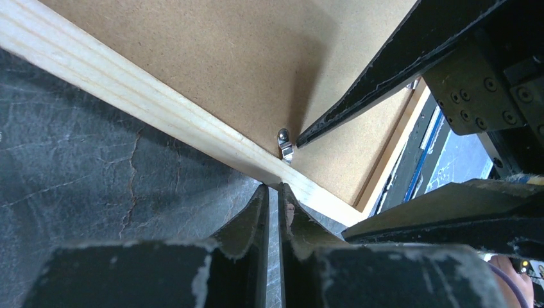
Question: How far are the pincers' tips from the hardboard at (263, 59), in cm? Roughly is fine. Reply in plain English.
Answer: It measures 7 centimetres.

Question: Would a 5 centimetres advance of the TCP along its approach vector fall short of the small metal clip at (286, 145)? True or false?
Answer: false

